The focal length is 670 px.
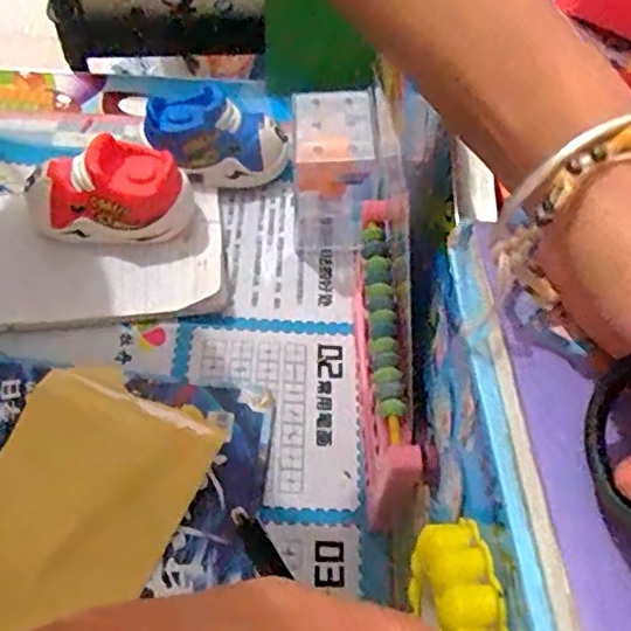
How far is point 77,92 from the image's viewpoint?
0.649m

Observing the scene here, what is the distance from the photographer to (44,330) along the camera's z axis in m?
0.476

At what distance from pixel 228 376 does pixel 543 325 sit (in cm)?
29.5

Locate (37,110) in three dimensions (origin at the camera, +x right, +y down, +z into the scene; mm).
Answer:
(-260, -192, 629)

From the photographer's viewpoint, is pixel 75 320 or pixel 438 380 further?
pixel 75 320

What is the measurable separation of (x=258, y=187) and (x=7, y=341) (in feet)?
0.763

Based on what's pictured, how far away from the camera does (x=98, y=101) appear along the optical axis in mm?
642

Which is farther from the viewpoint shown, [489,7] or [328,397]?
[328,397]

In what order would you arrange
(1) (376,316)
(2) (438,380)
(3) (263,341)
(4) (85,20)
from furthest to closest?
(4) (85,20) → (3) (263,341) → (1) (376,316) → (2) (438,380)

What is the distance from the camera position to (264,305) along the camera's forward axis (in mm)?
511

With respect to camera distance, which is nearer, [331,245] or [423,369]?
[423,369]

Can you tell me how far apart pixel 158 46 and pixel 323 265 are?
0.297 metres

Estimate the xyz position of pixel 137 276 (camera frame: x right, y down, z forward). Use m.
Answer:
(-0.135, -0.030, 0.508)

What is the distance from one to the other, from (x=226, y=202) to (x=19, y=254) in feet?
0.544

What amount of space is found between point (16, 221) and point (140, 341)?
154mm

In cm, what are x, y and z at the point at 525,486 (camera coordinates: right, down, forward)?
(5.8, 4.8, 18.7)

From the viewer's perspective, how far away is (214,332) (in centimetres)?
49.2

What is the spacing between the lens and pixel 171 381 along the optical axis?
462 mm

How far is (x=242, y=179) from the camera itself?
55.8 cm

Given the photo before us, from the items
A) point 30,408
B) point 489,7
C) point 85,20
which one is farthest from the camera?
point 85,20

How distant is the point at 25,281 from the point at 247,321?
0.168 meters

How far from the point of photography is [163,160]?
1.649 ft

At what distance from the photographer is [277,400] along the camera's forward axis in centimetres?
46.5
